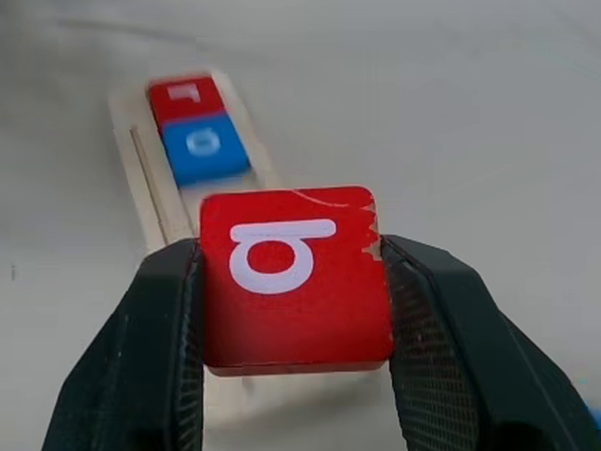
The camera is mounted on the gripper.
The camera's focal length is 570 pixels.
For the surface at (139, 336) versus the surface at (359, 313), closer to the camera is the surface at (139, 336).
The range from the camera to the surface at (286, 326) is 0.089 m.
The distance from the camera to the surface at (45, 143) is 0.242 m.
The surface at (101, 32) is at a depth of 0.298 m.
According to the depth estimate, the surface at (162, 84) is 0.268 m from the camera.
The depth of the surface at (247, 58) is 0.296 m.
